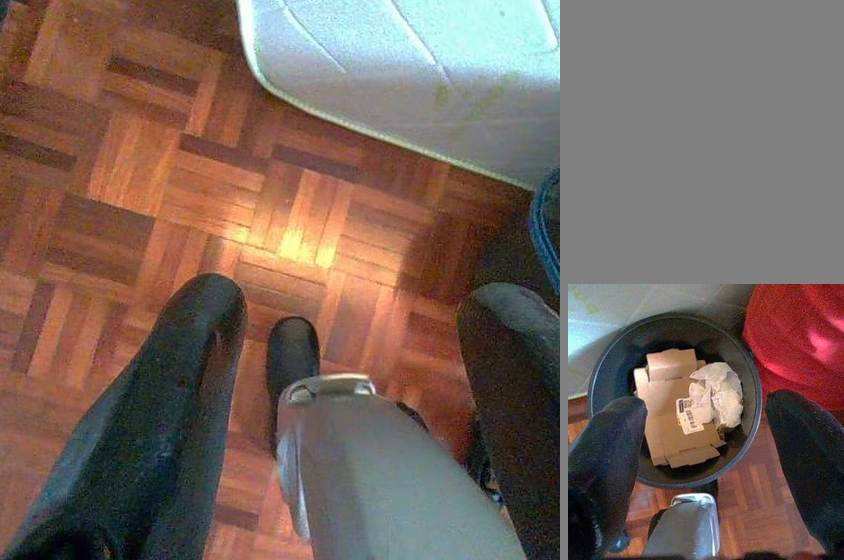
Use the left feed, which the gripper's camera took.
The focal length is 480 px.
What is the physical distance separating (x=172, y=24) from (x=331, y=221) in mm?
333

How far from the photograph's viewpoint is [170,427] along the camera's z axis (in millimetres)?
61

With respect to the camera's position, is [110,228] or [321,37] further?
[110,228]

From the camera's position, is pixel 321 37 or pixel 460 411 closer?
pixel 321 37

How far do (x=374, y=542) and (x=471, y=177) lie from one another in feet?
1.936

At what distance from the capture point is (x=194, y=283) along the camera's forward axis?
9.9cm

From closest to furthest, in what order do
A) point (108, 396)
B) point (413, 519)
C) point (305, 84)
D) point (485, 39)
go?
point (108, 396), point (413, 519), point (485, 39), point (305, 84)

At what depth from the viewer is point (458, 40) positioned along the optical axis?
0.384m

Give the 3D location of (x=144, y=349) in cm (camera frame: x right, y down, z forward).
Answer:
(-2.1, 1.1, 7.6)

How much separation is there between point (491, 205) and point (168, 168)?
1.444 ft

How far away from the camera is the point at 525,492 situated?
73 mm

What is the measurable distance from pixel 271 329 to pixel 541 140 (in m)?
0.393

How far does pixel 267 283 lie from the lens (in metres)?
0.640

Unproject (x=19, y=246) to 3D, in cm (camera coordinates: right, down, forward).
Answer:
(-33.2, -4.3, 63.9)

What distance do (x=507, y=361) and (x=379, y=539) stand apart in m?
0.096

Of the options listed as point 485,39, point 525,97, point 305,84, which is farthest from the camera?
point 305,84

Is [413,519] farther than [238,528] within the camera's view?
No

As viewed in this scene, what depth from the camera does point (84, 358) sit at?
2.090 ft

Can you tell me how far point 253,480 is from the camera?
2.101 feet

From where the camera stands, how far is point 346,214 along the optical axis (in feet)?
2.103

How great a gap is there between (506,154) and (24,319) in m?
0.637

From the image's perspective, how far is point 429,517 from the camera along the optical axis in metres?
0.156

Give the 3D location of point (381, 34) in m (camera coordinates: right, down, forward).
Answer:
(0.089, -0.216, 0.413)
